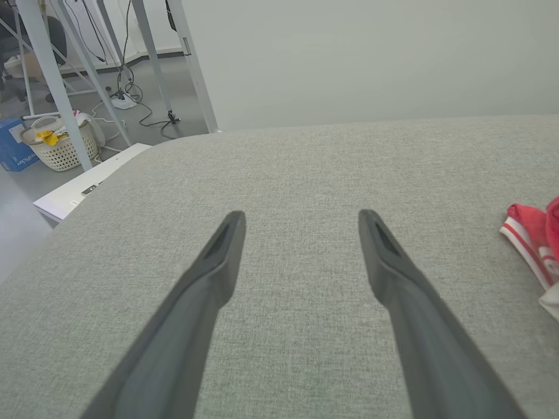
sensor-to-white basket located at column 61, row 146 distance: 109.0 cm
the blue box located at column 6, row 151 z distance from camera: 120.5 cm
the spot at pixel column 549, row 72 range from camera: 44.0 cm
camera depth of the spot at pixel column 328, row 258: 20.1 cm
the spot at pixel column 247, row 334 distance from viewpoint: 17.2 cm
sensor-to-spot at pixel column 53, row 181 distance: 116.9 cm
measured depth of the spot at pixel column 381, row 328: 16.0 cm
